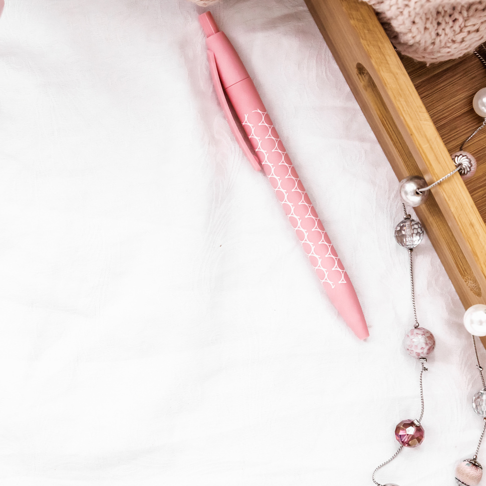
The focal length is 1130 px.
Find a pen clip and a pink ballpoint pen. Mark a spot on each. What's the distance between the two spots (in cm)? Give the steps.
Pen clip: at (230, 112), depth: about 45.3 cm
Pink ballpoint pen: at (279, 170), depth: about 45.0 cm
Difference across the image: about 3.1 cm
Depth difference = 45.3 - 45.0 = 0.3 cm
Straight-line distance = sqrt(difference across the image^2 + depth difference^2) = sqrt(3.1^2 + 0.3^2) = 3.1 cm
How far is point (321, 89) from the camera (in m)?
0.457
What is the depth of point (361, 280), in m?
0.458
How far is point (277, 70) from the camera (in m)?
0.456
